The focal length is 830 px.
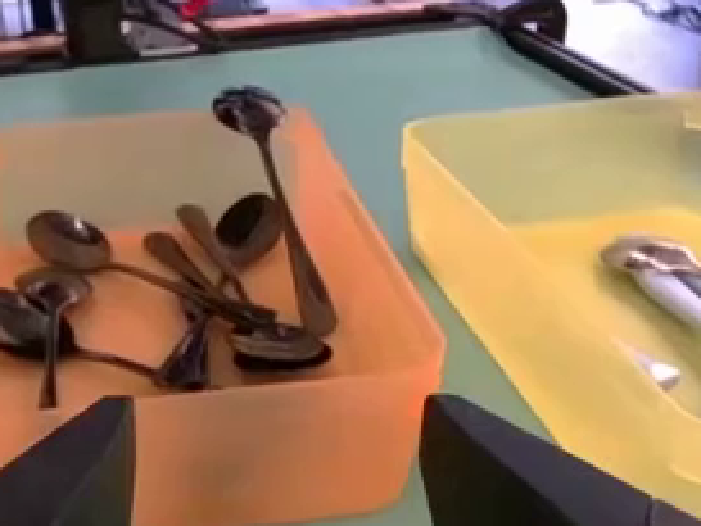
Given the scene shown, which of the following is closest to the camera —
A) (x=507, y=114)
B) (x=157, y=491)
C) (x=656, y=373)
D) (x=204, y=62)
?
(x=157, y=491)

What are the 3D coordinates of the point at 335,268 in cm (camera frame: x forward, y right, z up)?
(41.4, -0.9, -0.3)

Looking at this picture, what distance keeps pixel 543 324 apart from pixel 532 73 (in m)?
0.502

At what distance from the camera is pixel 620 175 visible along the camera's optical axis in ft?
1.745

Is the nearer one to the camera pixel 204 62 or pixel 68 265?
pixel 68 265

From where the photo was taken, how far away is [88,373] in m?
0.363

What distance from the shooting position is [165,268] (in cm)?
44.6

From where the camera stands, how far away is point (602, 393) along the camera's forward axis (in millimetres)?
312

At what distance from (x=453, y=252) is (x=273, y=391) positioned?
19.1cm

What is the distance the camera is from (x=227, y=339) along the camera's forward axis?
37.1cm

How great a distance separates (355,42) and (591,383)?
63.4 centimetres

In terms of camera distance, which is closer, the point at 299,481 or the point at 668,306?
the point at 299,481

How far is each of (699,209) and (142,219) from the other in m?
0.335

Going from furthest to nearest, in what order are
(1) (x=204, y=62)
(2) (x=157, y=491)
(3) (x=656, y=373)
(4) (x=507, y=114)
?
1. (1) (x=204, y=62)
2. (4) (x=507, y=114)
3. (3) (x=656, y=373)
4. (2) (x=157, y=491)

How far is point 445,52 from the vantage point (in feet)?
2.789

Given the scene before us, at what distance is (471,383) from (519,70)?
494 mm

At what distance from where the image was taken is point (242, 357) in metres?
0.364

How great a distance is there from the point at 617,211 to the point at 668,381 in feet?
0.590

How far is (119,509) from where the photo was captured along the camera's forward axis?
88mm

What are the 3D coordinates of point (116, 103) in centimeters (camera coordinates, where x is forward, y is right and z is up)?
(71.9, -20.6, 14.0)

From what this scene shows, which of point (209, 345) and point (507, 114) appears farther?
point (507, 114)

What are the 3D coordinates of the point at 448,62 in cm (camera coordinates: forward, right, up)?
(82.4, 8.8, 18.9)

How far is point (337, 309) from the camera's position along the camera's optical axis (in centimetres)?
40.8
